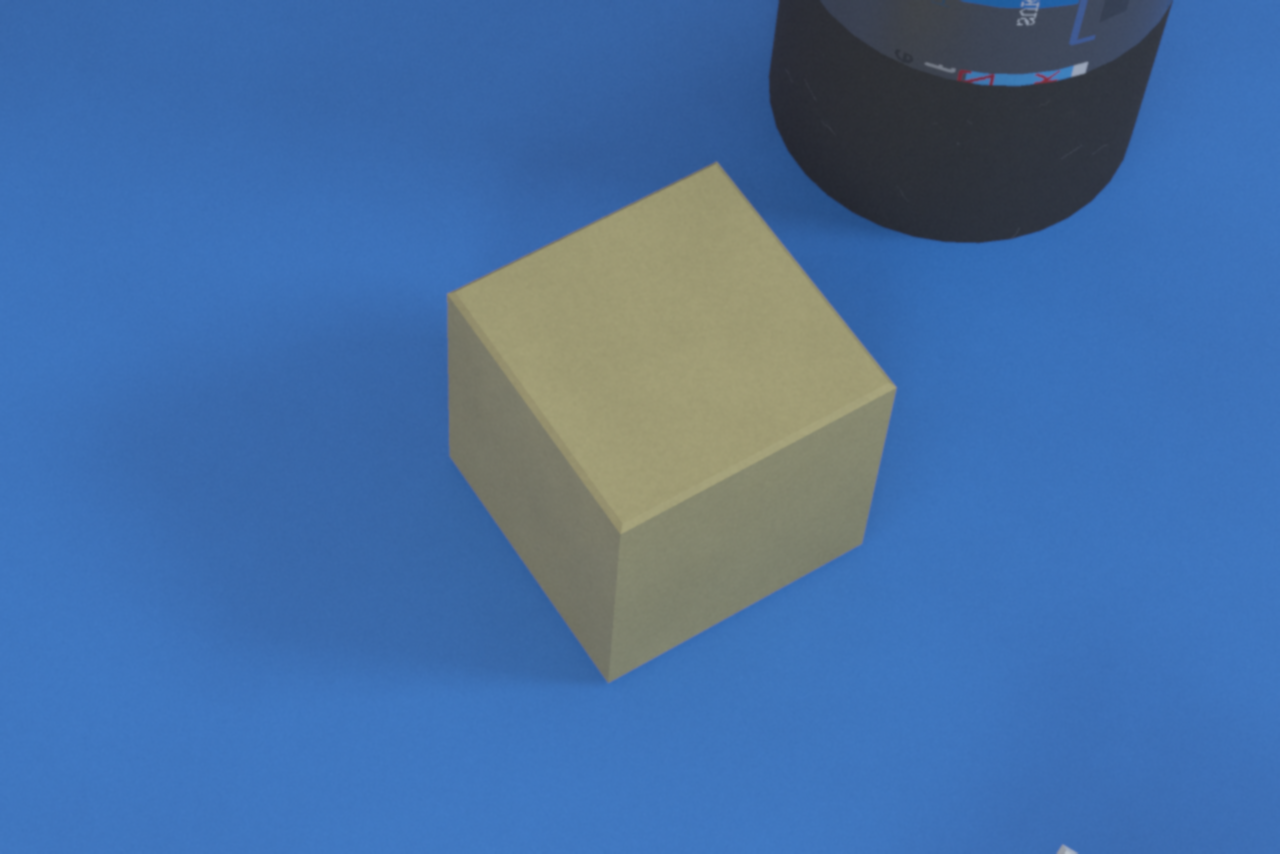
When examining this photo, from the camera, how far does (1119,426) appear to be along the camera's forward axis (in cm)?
45.5

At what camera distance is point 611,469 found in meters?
0.40

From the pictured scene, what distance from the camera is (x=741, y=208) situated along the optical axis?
0.42m

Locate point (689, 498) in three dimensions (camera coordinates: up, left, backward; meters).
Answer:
(-0.009, -0.007, -0.394)

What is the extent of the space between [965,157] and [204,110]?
12.2 cm

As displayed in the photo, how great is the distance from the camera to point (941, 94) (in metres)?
0.44

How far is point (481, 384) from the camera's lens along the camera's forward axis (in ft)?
1.36

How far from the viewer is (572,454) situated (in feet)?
1.30

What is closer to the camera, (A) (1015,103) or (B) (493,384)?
(B) (493,384)

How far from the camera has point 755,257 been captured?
16.30 inches

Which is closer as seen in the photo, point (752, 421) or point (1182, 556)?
point (752, 421)

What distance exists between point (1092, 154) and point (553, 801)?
0.437ft

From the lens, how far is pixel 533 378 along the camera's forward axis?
402mm

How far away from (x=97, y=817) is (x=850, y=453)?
4.55 inches

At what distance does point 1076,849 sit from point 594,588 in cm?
7.7

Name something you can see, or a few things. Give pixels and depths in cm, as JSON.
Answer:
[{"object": "cube", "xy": [664, 417], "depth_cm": 40.0}]

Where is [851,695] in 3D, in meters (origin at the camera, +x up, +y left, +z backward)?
(-0.039, -0.030, -0.429)
